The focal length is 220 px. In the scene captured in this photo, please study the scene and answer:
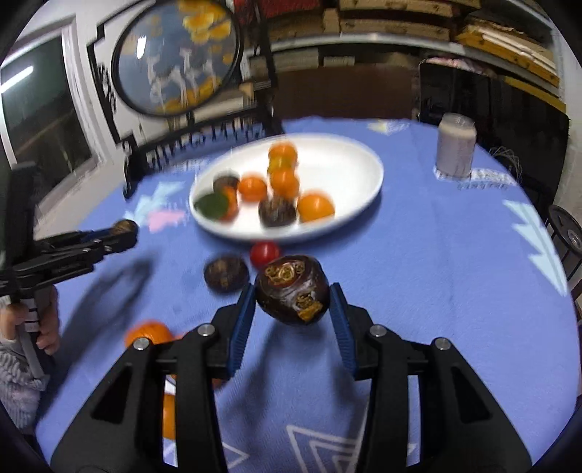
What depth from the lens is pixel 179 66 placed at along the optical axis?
1.067ft

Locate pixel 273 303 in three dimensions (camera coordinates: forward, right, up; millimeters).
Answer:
(111, -9, -38)

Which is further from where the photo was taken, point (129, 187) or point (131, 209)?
point (129, 187)

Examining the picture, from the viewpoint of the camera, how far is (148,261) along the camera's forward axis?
242mm

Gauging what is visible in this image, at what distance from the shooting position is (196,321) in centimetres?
17.3

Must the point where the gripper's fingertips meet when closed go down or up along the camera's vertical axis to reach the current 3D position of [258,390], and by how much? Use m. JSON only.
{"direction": "down", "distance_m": 0.075}

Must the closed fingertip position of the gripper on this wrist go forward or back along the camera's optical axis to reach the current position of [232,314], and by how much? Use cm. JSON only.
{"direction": "back", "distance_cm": 4.3}

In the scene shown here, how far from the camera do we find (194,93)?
374mm

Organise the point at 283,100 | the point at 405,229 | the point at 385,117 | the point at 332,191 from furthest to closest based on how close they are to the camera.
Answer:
the point at 283,100 > the point at 385,117 > the point at 332,191 > the point at 405,229

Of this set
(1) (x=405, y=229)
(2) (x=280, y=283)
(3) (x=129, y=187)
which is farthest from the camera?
(3) (x=129, y=187)

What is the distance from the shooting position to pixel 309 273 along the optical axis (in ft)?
0.382

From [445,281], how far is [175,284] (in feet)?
0.863

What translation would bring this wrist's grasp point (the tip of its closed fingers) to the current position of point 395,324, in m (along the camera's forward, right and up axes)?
(0.016, 0.078, -0.034)

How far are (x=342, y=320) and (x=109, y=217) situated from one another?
1.632ft

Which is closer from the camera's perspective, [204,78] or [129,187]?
[204,78]

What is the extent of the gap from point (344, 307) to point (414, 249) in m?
0.142

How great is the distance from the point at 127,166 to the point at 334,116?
3.118ft

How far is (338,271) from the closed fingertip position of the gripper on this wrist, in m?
0.076

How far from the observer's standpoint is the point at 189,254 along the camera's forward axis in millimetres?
239

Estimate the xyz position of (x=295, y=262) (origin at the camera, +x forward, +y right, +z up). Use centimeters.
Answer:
(12.4, 0.3, -1.8)

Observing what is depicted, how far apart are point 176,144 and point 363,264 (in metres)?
0.469

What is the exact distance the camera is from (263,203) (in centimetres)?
24.0

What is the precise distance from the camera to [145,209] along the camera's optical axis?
34.5cm

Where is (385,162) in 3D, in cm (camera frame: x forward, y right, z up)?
(33.1, 15.5, 11.2)

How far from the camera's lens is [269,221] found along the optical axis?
228 mm

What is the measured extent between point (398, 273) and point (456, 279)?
0.058 meters
